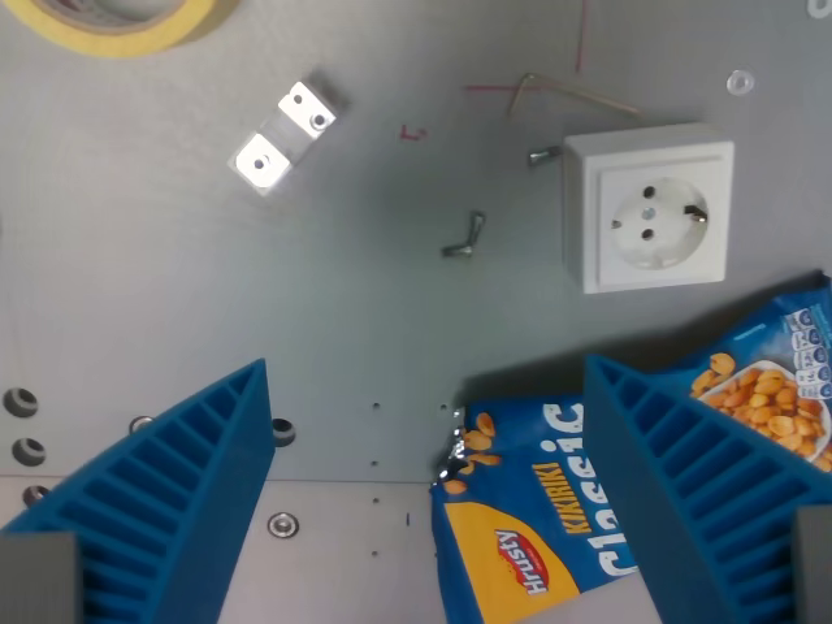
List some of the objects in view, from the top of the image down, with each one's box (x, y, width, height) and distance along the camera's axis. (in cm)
1. yellow tape roll: [4, 0, 235, 57], 30.7 cm
2. clear plastic washer: [727, 70, 28, 26], 36.0 cm
3. white power socket: [563, 124, 171, 168], 34.7 cm
4. metal screw: [528, 146, 35, 22], 37.2 cm
5. metal screw: [442, 212, 44, 45], 38.2 cm
6. blue snack bag: [658, 280, 174, 192], 38.9 cm
7. blue snack bag: [432, 396, 204, 228], 41.2 cm
8. metal screw: [129, 416, 26, 18], 43.0 cm
9. metal screw: [268, 512, 31, 28], 45.2 cm

